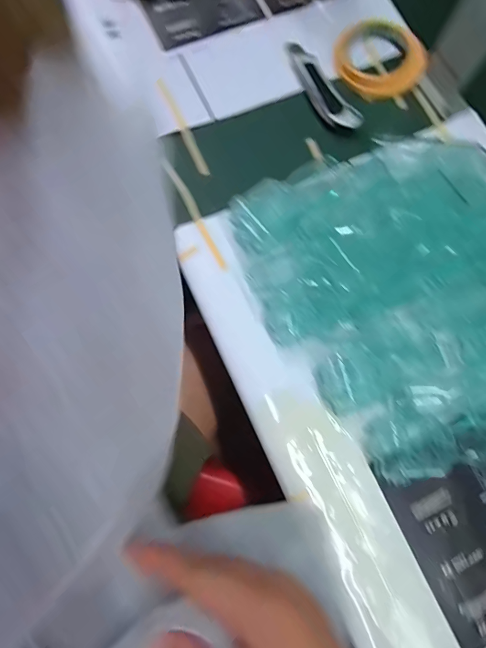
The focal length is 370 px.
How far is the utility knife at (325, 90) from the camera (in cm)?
45.3
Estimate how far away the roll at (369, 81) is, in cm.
46.2
